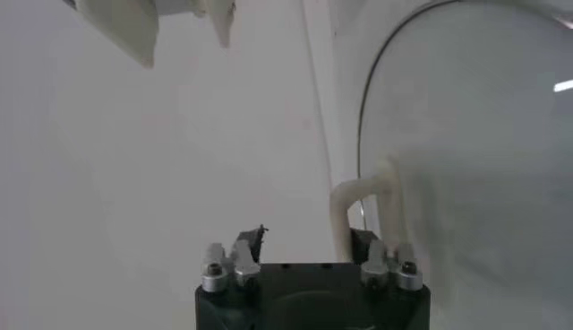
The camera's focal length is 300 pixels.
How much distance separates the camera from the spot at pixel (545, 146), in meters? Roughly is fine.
0.12m
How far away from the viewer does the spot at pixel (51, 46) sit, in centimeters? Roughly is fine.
47cm
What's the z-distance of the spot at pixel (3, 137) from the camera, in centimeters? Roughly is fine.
46cm
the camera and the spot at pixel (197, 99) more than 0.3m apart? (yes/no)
yes
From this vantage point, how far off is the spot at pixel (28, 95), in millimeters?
464mm
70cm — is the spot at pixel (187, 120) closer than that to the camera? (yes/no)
yes
